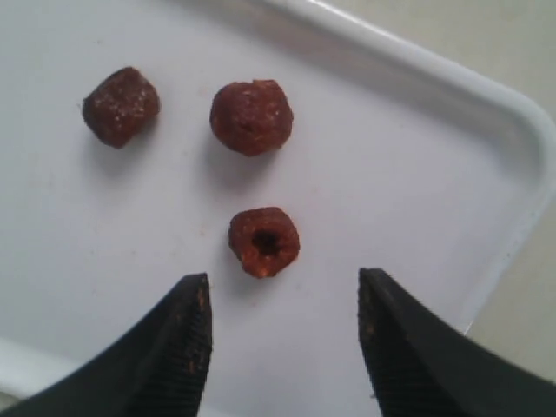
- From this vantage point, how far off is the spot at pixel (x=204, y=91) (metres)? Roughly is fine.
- Roughly 0.16 meters.
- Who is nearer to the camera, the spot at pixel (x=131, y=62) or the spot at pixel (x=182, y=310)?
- The spot at pixel (x=182, y=310).
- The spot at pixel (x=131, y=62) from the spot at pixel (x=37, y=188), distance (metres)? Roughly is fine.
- Roughly 0.06 meters.
